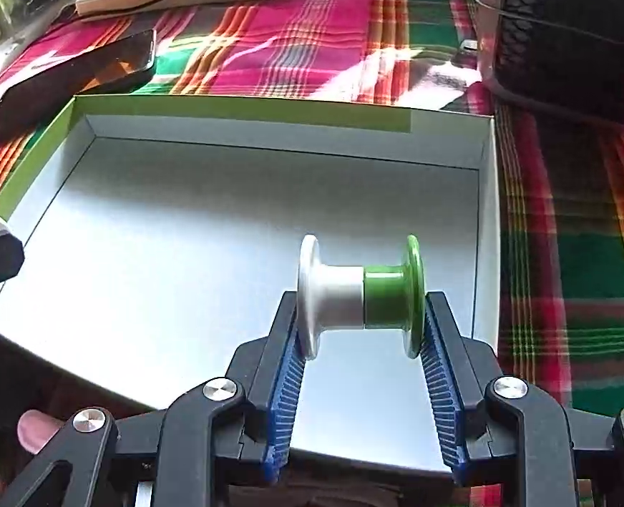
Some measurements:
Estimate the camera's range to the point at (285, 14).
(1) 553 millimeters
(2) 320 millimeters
(2)
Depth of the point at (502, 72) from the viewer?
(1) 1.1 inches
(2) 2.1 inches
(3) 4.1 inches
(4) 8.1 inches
(4)
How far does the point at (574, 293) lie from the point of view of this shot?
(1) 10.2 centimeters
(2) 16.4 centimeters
(2)
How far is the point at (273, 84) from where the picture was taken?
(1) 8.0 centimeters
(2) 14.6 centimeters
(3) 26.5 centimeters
(3)
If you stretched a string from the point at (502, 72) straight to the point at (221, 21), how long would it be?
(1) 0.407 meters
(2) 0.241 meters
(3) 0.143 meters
(2)
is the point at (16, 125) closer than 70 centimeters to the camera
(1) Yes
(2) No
(1)
